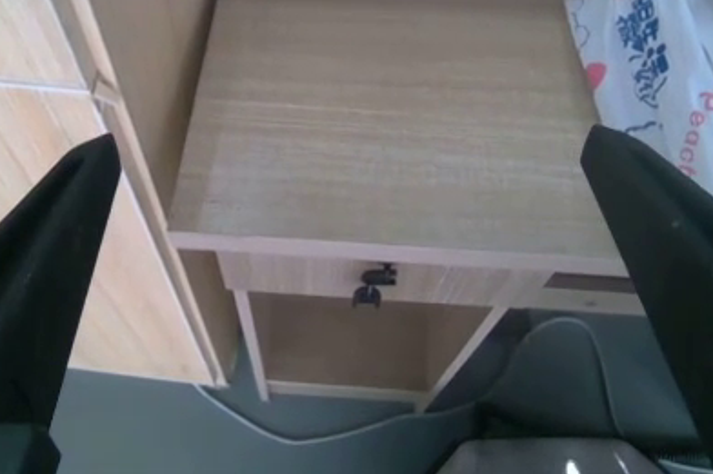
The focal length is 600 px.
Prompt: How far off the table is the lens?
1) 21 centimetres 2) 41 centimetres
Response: 2

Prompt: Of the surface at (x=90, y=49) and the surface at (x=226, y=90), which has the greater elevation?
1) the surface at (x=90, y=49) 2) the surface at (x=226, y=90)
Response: 1

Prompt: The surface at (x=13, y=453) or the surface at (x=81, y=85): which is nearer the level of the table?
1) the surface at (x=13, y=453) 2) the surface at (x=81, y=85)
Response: 2

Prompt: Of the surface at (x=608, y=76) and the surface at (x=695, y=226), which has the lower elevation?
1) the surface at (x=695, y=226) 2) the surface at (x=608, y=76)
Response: 2

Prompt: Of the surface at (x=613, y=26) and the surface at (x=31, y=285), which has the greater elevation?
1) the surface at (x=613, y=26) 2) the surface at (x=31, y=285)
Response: 2

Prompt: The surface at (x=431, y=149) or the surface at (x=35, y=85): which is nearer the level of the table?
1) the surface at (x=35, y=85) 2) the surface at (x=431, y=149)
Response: 2

